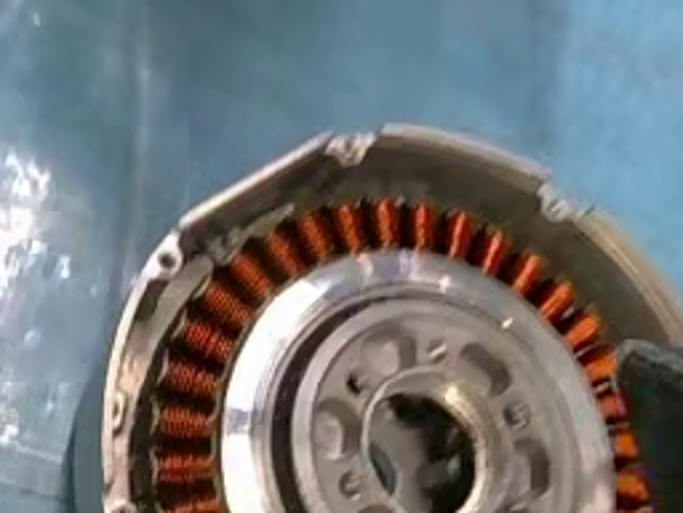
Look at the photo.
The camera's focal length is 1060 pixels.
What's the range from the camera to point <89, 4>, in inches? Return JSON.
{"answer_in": 7.1}
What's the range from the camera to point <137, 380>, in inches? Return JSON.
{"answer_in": 5.2}
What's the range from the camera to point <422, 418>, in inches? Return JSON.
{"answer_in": 5.8}
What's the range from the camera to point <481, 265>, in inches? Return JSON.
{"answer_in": 6.3}
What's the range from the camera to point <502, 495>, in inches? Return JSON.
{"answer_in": 5.7}
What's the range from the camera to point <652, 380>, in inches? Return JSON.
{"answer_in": 4.0}
